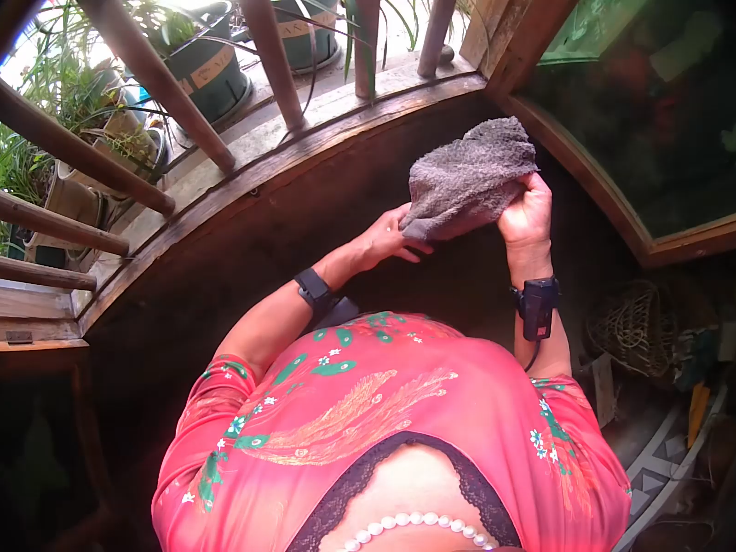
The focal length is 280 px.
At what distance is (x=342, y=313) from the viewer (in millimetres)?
392

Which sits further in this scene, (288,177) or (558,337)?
(288,177)

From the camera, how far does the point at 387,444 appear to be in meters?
0.158

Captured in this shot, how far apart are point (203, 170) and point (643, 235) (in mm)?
723

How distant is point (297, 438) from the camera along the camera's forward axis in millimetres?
167

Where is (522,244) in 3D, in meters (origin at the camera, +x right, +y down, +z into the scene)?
(0.176, -0.037, 0.289)

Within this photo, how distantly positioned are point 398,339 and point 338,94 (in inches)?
14.12

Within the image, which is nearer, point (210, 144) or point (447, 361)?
point (447, 361)

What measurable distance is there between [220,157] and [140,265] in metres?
0.213

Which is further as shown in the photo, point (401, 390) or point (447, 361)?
point (447, 361)

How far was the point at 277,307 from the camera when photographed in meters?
0.334

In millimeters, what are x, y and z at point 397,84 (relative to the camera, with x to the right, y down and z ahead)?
(44, -301, 370)

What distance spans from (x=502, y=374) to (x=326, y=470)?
0.168 meters

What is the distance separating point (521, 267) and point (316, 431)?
0.275 m

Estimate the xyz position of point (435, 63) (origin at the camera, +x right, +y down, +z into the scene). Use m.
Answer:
(0.101, -0.333, 0.341)

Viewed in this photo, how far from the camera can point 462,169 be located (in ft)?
0.961

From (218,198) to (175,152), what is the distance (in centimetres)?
23.0

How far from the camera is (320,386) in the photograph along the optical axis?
20.8 centimetres

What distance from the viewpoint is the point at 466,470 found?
0.139 meters

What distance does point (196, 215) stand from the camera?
0.345 meters

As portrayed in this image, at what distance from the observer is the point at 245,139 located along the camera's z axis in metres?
0.353

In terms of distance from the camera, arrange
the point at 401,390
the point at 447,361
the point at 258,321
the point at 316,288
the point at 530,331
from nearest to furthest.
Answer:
the point at 401,390
the point at 447,361
the point at 530,331
the point at 258,321
the point at 316,288

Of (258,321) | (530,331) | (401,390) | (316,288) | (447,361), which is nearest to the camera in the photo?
(401,390)
